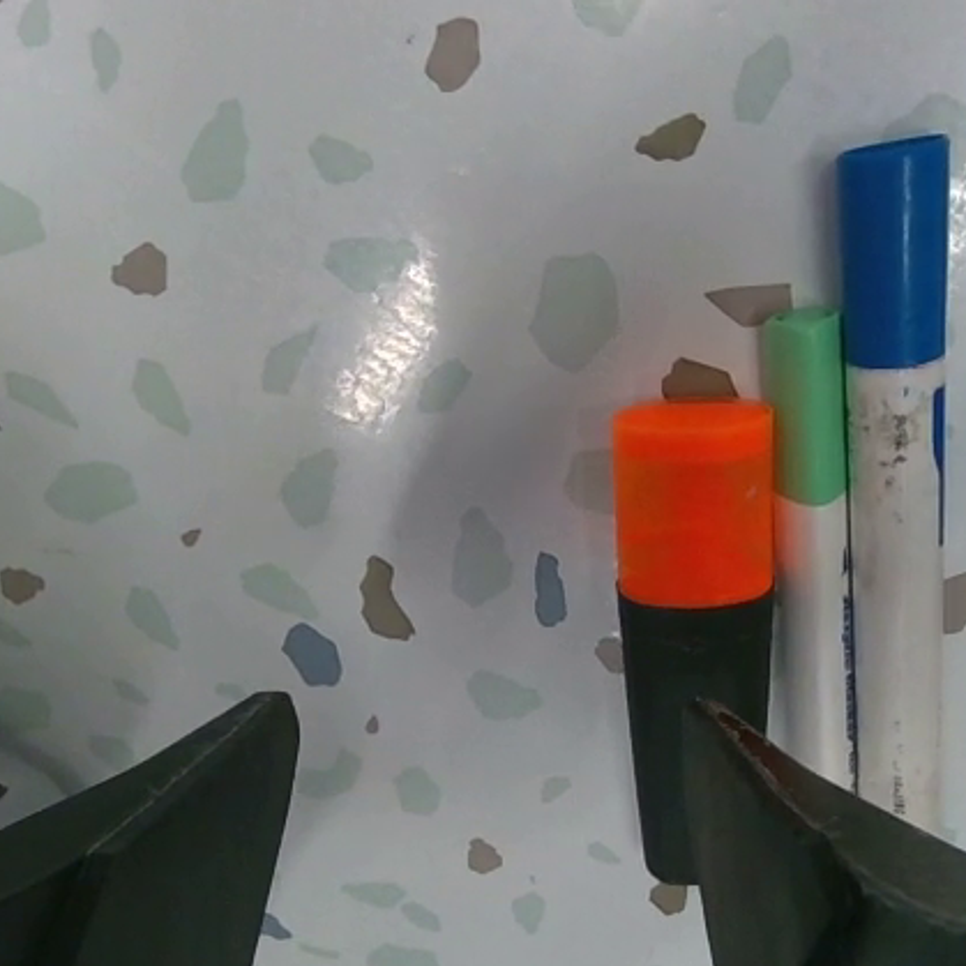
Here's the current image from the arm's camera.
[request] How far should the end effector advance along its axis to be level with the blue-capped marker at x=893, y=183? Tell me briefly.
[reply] 4.1 centimetres from the fingertips.
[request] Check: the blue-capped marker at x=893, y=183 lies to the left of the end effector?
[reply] No
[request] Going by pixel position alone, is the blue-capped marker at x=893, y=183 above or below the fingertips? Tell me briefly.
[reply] In the shot, the blue-capped marker at x=893, y=183 is above the fingertips.
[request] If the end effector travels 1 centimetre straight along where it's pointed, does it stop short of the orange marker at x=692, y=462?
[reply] Yes
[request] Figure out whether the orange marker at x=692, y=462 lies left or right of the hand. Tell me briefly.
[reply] Right for the orange marker at x=692, y=462.
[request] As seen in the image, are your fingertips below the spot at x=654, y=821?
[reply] No.
